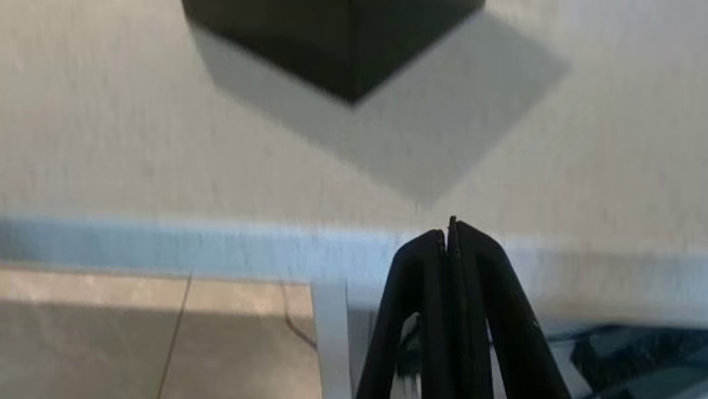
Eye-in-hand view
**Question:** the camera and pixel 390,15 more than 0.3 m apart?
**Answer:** Yep.

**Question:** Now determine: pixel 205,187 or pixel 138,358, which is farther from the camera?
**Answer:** pixel 138,358

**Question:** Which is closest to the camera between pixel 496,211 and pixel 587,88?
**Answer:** pixel 496,211

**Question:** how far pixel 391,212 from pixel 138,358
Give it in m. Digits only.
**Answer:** 1.022

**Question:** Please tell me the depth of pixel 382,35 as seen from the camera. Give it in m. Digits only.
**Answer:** 0.367

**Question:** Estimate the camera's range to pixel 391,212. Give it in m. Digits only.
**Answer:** 0.330

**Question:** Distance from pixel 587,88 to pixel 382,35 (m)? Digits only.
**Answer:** 0.120

